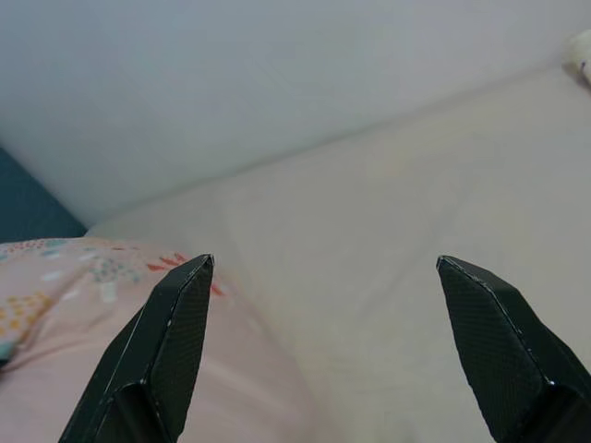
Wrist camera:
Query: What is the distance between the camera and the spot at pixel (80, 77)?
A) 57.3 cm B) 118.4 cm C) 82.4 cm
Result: C) 82.4 cm
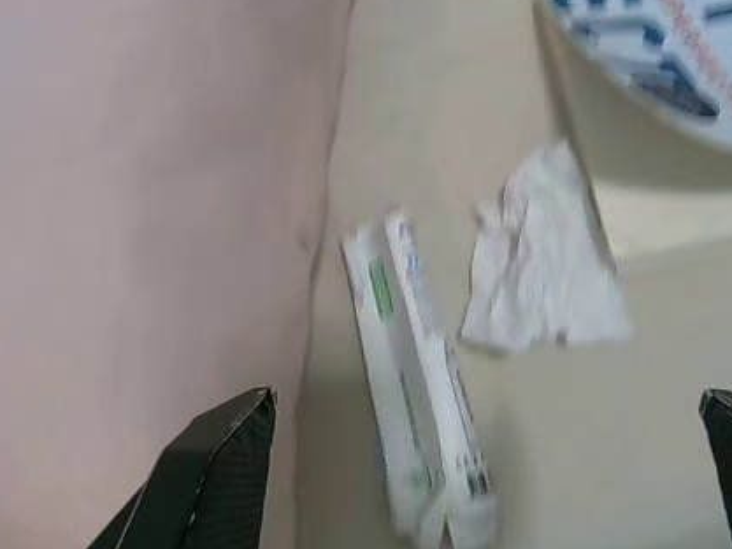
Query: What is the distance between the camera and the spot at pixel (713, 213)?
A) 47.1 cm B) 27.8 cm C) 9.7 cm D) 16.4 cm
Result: B) 27.8 cm
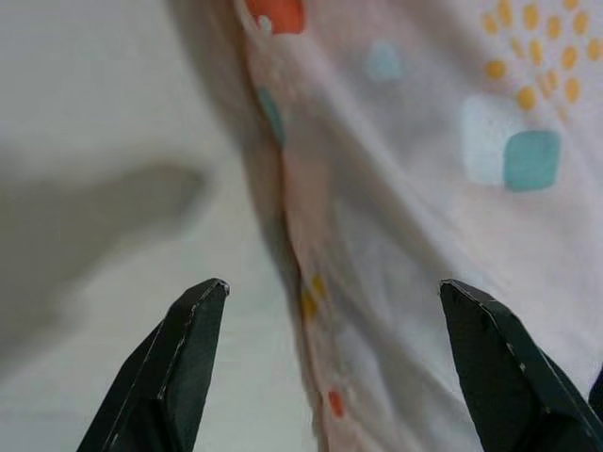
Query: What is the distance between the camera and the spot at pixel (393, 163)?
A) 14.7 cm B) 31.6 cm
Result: A) 14.7 cm
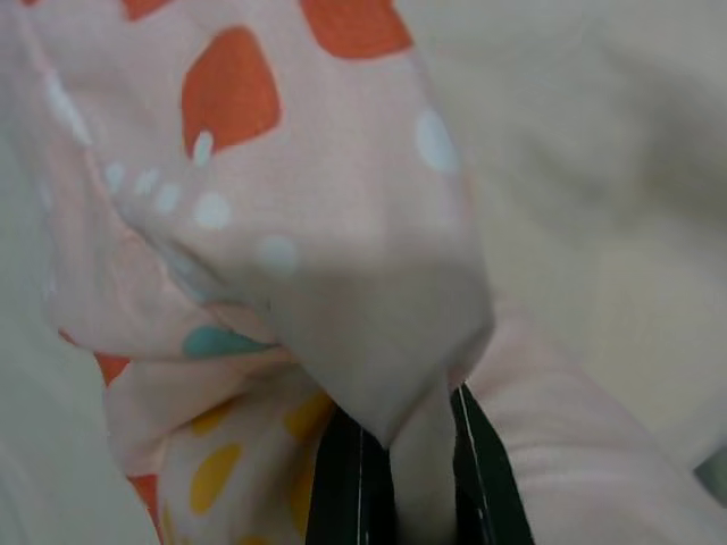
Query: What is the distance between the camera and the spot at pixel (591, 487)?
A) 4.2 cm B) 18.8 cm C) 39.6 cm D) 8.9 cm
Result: D) 8.9 cm
